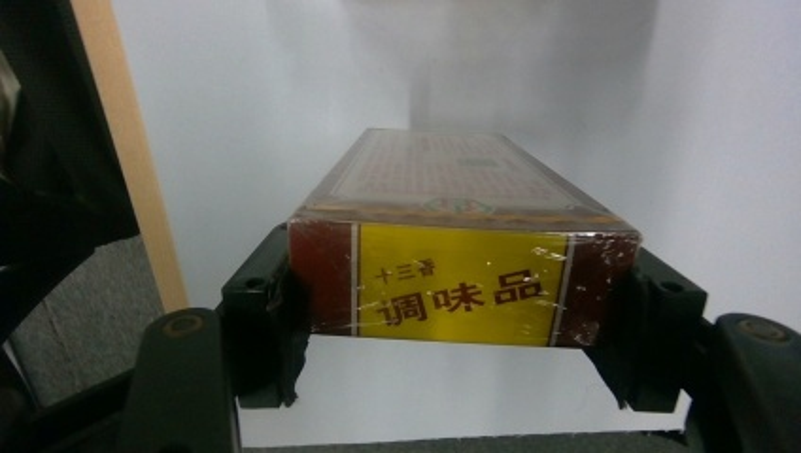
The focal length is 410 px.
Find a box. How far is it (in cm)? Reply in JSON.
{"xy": [454, 248], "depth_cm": 7.0}
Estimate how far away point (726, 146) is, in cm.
23.7
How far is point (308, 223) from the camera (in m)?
0.070
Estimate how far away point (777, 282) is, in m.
0.270
